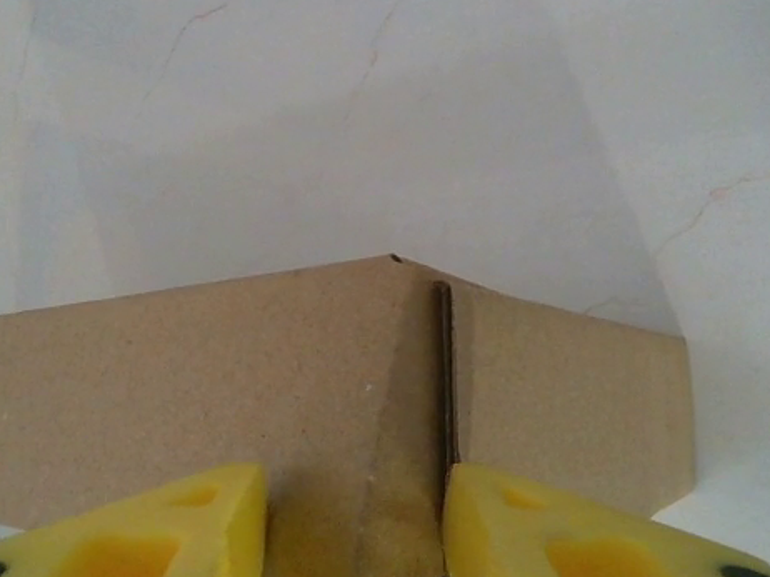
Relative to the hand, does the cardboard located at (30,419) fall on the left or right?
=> The answer is left.
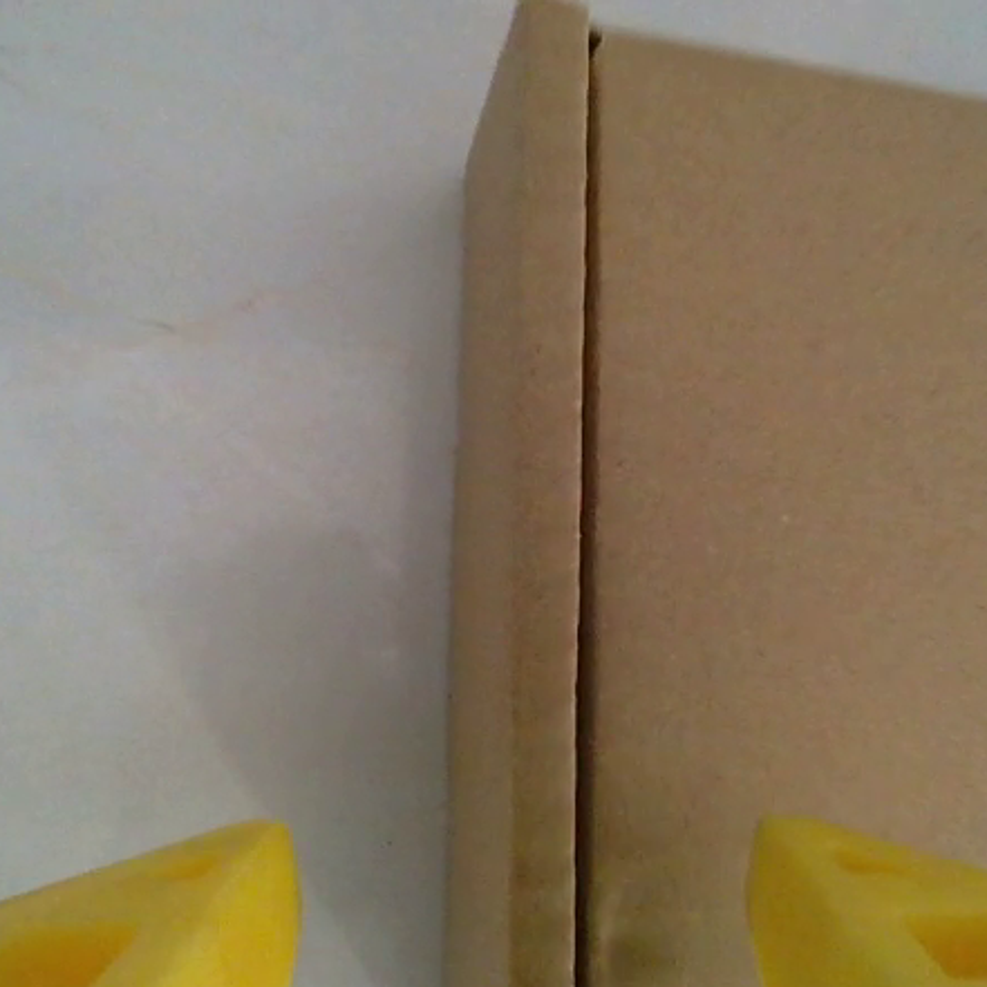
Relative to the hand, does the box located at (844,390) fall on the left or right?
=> The answer is right.
